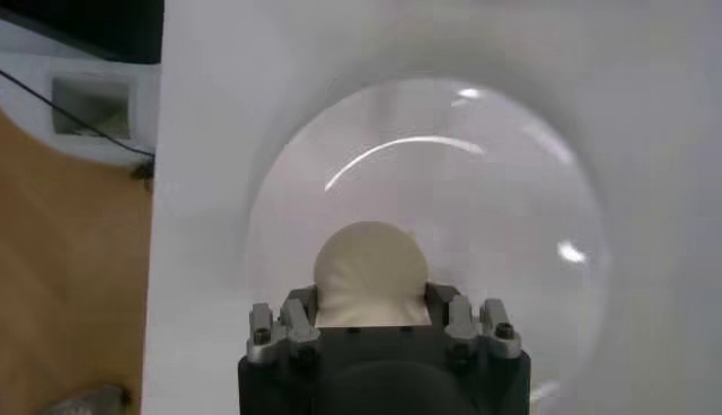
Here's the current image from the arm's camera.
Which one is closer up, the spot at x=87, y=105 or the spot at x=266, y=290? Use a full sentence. Between the spot at x=87, y=105 and the spot at x=266, y=290, the one more in the foreground is the spot at x=266, y=290.
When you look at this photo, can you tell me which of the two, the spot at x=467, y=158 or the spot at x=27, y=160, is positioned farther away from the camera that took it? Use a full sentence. Between the spot at x=467, y=158 and the spot at x=27, y=160, the one lying at greater depth is the spot at x=27, y=160.
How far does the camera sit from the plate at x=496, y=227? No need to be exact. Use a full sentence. The range from the camera to the plate at x=496, y=227 is 342 mm.
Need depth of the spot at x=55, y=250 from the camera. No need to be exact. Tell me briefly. The camera depth at the spot at x=55, y=250 is 1058 mm.
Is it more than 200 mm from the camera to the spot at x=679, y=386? Yes.
